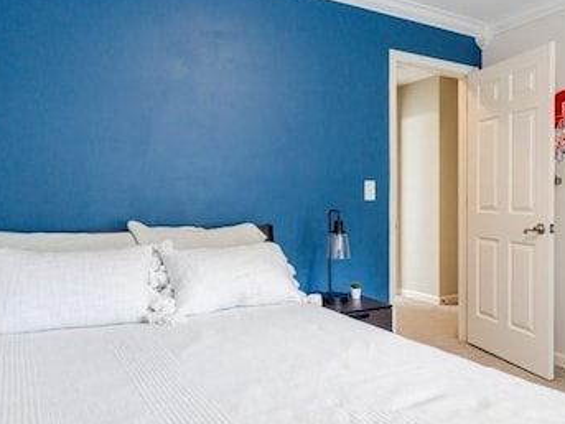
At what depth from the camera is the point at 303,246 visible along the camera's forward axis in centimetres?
278

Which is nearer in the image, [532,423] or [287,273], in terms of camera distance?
[532,423]

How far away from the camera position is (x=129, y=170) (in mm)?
2280

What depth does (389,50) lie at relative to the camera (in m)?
3.12

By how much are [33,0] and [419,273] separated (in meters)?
4.42

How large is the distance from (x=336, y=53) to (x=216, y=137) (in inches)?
39.5

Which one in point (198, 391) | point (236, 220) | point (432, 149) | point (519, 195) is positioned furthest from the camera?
point (432, 149)

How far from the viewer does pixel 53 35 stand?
212 centimetres

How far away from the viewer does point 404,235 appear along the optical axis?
17.7ft

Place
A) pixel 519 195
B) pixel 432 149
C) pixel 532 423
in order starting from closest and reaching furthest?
pixel 532 423 → pixel 519 195 → pixel 432 149

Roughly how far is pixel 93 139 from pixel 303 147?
1204 millimetres

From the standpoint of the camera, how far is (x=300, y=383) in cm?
111

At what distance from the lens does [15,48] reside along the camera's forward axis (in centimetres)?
204

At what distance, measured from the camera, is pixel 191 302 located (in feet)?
5.88

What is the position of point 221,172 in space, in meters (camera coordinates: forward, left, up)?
(2.52, 0.34, 0.21)

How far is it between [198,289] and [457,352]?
2.36 m

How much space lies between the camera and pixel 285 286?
2.02m

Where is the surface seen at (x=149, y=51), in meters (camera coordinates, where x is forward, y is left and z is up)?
(2.33, 0.68, 0.81)

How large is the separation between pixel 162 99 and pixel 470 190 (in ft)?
7.84

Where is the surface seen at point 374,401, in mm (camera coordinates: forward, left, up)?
(1006, -202, -419)

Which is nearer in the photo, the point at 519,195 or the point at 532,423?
the point at 532,423

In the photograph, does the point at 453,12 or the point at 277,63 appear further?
the point at 453,12

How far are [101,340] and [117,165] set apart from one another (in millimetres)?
1028
